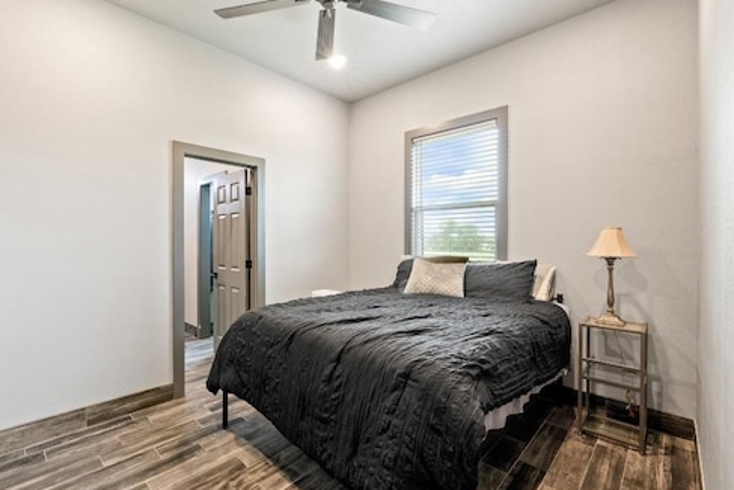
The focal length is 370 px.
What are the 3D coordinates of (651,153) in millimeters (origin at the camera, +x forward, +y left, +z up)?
(2837, -1942, 632)

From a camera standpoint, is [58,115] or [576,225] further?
[576,225]

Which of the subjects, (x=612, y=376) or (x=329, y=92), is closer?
(x=612, y=376)

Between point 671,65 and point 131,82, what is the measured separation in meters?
3.85

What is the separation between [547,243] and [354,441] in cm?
243

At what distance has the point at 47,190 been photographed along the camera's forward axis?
224cm

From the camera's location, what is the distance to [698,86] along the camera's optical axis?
2.58m

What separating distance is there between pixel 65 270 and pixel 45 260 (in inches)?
5.3

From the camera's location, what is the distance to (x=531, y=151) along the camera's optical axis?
3364 millimetres

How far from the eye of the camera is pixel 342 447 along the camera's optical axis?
1.62 meters

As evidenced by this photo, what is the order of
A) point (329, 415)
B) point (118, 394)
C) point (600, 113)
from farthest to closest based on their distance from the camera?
point (600, 113) → point (118, 394) → point (329, 415)

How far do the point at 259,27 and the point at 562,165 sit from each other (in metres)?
2.72

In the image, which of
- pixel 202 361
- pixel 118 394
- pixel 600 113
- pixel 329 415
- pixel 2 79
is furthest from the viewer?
pixel 202 361

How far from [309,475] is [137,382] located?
1634mm

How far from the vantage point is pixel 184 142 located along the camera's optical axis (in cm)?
299

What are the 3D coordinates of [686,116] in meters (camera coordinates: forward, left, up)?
(2.73, -2.07, 0.84)

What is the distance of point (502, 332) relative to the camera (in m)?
2.10

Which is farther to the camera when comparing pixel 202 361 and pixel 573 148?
pixel 202 361

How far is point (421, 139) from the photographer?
410 centimetres

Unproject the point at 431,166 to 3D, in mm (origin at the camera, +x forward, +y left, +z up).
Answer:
(4059, -652, 828)

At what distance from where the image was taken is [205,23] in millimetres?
2913

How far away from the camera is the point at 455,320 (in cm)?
230

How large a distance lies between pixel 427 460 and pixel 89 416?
2444 millimetres
